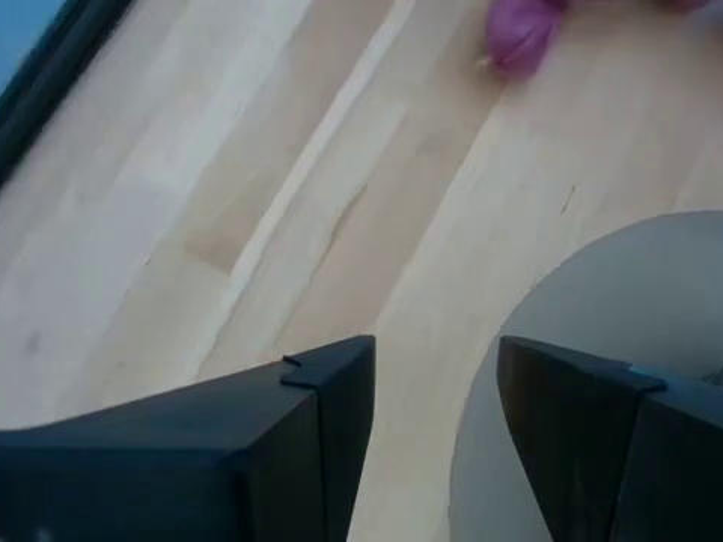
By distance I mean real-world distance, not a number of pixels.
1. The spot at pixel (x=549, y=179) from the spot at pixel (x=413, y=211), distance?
Around 0.094 meters, point to point.
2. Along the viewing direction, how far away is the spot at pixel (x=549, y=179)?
Roughly 0.317 meters from the viewpoint.
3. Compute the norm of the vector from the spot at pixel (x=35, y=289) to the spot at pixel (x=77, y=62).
About 0.145 meters.
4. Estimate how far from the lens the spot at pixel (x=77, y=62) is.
0.320 meters, roughly.
